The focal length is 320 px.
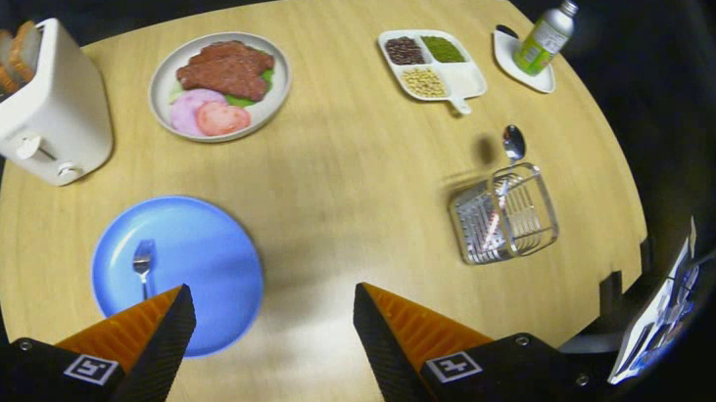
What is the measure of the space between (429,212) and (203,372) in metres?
0.327

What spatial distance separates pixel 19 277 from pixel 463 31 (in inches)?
33.97

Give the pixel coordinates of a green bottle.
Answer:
(546, 37)

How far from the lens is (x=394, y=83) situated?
1.422 ft

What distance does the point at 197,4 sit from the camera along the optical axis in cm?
44.3

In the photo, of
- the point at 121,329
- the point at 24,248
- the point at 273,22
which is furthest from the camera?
the point at 273,22

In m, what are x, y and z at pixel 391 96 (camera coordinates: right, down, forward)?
(0.052, -0.163, 0.425)

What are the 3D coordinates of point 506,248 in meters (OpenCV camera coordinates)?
(0.152, 0.057, 0.296)

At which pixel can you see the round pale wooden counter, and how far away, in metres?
(346,161), 0.380 metres

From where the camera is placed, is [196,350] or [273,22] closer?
[196,350]

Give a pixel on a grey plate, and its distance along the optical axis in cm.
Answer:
(262,111), 37.8 cm

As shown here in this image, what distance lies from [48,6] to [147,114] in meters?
0.405

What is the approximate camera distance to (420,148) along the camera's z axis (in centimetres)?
40.3

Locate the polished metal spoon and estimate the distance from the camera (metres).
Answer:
(512,144), 0.368 metres

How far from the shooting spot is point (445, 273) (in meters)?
0.357

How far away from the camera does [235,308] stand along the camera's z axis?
29.4cm

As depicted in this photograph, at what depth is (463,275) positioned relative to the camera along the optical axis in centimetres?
36.0

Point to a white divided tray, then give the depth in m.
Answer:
(432,66), 0.446 m

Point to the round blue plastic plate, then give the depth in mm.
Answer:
(209, 254), 306 mm

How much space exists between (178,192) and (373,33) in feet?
1.360

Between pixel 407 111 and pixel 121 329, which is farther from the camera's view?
pixel 407 111

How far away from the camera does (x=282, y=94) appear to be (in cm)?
38.0

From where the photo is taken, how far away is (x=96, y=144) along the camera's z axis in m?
0.281
